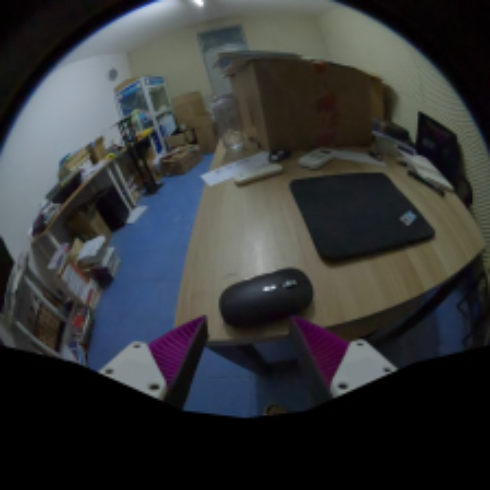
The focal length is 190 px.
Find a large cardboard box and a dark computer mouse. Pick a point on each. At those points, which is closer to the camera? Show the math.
Large cardboard box: pixel (289, 103), depth ≈ 40.8 cm
Dark computer mouse: pixel (276, 294), depth ≈ 19.0 cm
Comparison: 19.0 < 40.8
Answer: dark computer mouse
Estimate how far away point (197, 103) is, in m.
2.533
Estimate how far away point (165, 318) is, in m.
1.008
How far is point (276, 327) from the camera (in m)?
0.192
